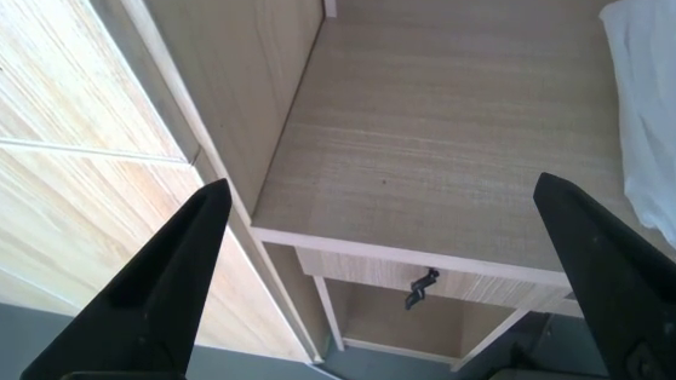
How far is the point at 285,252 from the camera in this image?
1.619 feet

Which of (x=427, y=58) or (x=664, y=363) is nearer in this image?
(x=664, y=363)

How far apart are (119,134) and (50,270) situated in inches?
17.69

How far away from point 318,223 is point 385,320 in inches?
24.50

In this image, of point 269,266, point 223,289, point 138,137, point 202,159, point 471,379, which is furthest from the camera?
point 471,379

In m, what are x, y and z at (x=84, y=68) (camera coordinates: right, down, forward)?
(-0.138, -0.066, 0.216)

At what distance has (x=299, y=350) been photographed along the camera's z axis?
0.79 m

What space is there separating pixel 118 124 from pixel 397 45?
373 mm

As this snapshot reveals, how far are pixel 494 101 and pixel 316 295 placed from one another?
45.9cm

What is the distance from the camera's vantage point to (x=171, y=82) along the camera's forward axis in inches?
9.37

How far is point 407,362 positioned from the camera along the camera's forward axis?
97.2 cm

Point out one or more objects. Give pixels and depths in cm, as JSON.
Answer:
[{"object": "bag", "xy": [671, 139], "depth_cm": 31.6}]

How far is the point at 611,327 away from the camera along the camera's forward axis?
0.09m

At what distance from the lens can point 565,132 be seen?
0.42 metres

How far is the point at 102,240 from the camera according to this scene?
17.07 inches

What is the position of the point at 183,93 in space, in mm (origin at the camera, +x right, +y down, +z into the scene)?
(-96, -59, 245)

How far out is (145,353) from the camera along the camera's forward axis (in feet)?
0.25

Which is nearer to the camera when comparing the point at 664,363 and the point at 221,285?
the point at 664,363
